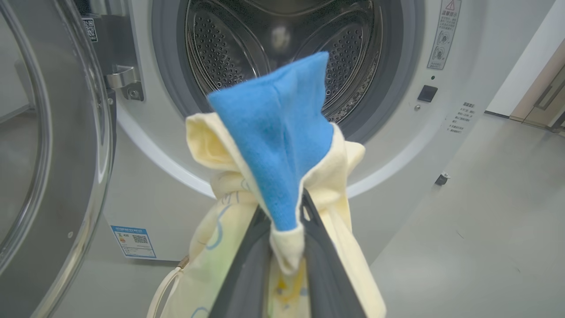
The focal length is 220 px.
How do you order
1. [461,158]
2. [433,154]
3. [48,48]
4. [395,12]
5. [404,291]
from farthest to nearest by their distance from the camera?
[461,158]
[404,291]
[433,154]
[395,12]
[48,48]

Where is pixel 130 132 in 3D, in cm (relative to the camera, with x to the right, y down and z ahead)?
(-16.8, -2.3, 24.0)

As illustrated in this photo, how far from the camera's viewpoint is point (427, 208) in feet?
2.477

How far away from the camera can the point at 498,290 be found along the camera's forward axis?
53.5 cm

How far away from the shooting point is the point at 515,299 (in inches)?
20.59

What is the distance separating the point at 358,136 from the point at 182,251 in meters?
0.359

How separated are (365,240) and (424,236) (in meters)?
0.334

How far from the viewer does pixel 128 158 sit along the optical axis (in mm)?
252

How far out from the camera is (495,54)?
23.1 cm

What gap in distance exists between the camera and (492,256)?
631mm

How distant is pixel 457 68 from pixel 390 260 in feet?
1.606

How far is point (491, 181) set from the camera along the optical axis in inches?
40.27

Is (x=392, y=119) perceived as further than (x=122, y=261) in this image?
No

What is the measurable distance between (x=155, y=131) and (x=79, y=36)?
0.121m

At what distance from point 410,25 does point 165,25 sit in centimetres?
24.0

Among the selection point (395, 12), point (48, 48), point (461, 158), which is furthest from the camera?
point (461, 158)

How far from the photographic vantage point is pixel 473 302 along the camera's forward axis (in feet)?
1.634

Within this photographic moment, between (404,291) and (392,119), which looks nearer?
(392,119)

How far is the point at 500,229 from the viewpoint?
74.4 centimetres

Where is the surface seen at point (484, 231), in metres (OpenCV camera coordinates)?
(0.699, 0.272, 0.716)

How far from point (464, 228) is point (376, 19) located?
795 mm

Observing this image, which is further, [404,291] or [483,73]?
[404,291]

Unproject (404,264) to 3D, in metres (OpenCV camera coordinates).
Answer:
(0.319, 0.289, 0.552)
